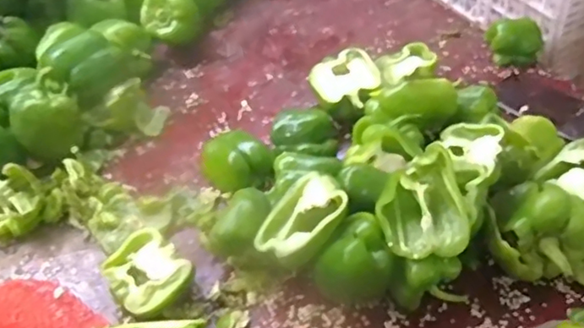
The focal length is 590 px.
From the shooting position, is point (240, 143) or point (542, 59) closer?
point (240, 143)

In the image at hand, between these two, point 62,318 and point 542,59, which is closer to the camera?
point 62,318

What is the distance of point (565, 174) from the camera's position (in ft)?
2.19

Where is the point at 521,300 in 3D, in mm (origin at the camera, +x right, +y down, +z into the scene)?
(245, 145, 588)

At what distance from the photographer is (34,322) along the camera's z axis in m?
0.54

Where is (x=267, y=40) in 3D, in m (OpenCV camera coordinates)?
(-0.034, -0.198, 1.009)

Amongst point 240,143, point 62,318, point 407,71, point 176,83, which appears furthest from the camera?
point 176,83

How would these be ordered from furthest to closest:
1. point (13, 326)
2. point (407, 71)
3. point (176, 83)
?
point (176, 83) → point (407, 71) → point (13, 326)

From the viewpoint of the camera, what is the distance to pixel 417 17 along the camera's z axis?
3.399ft

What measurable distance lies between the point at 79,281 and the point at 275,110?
36.0 cm

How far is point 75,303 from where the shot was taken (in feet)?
2.04

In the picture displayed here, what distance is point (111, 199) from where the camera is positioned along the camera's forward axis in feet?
2.41

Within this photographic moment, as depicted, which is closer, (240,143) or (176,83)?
(240,143)

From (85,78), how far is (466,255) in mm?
542

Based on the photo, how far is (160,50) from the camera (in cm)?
95.6

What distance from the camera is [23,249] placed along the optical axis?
0.71m

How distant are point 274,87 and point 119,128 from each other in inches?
8.80

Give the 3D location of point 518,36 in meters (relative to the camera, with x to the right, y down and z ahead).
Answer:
(0.353, -0.194, 0.897)

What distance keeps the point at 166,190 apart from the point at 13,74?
0.28 meters

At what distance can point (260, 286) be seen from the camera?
633mm

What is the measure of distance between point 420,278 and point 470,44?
1.661ft

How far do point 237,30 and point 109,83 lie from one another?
25.9 centimetres

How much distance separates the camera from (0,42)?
934mm
